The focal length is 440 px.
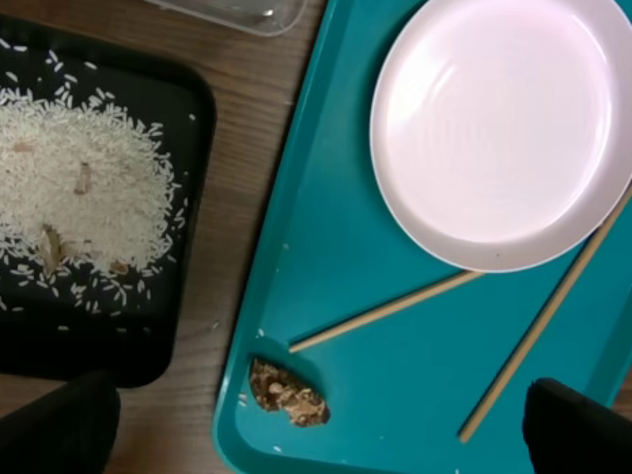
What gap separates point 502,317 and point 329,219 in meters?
0.153

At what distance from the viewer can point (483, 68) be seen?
277 millimetres

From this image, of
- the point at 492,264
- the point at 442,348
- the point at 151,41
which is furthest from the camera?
the point at 442,348

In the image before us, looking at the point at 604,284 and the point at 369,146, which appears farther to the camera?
the point at 604,284

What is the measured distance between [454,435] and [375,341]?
111 mm

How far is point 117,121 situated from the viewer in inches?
10.07

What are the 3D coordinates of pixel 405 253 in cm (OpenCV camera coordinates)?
(6.2, 1.1, 30.4)

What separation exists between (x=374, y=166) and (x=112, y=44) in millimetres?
166

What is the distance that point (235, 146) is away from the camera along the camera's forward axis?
273 millimetres

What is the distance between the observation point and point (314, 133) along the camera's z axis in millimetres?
276

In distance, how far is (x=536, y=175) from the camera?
0.299m

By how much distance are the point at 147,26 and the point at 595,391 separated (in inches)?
16.41

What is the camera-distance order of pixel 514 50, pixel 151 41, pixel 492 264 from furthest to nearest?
pixel 492 264
pixel 514 50
pixel 151 41

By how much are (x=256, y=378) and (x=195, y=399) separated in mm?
48

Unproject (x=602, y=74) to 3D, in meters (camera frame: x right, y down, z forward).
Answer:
(0.187, -0.107, 0.283)

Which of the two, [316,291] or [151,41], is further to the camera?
[316,291]

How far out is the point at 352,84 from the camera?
0.272m

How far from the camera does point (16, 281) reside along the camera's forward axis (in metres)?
0.270

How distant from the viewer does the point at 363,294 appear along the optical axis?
1.007ft

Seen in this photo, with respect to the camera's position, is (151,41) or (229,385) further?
(229,385)

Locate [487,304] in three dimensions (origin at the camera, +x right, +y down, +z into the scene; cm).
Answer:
(12.6, 5.0, 32.3)

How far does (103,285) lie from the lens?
0.915 feet

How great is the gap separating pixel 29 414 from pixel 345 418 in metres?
0.288
